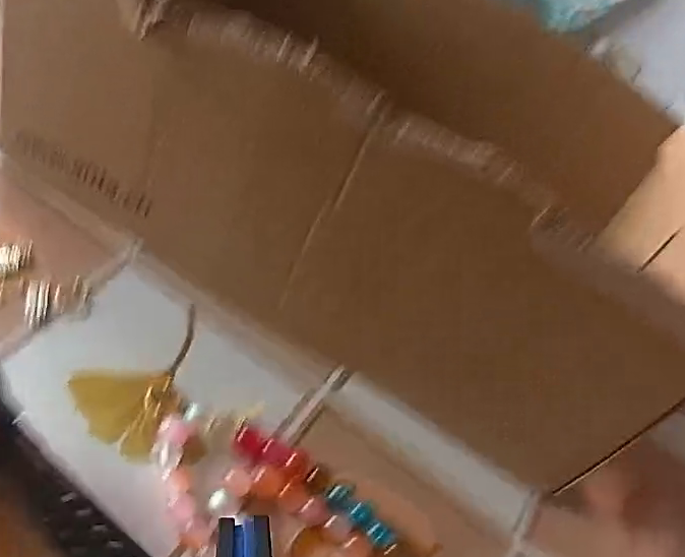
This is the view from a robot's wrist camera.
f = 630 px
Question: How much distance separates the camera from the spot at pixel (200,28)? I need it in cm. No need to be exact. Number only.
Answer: 19

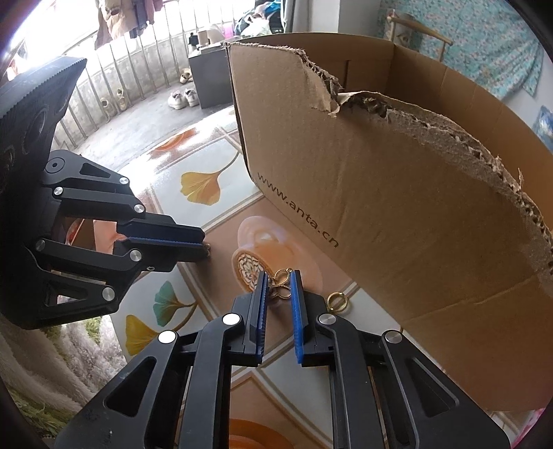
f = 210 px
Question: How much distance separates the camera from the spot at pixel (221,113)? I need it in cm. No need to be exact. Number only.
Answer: 24

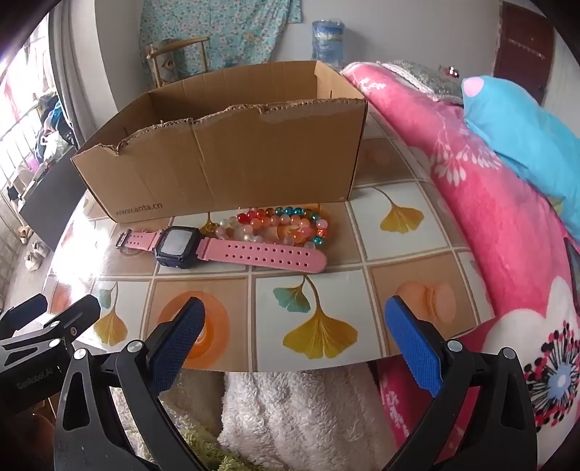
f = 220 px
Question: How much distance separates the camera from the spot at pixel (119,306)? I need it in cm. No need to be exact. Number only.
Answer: 17

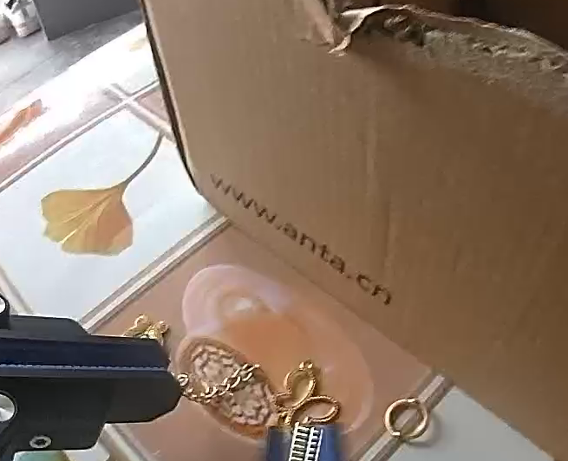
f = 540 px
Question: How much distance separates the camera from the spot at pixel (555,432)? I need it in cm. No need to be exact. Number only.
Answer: 12

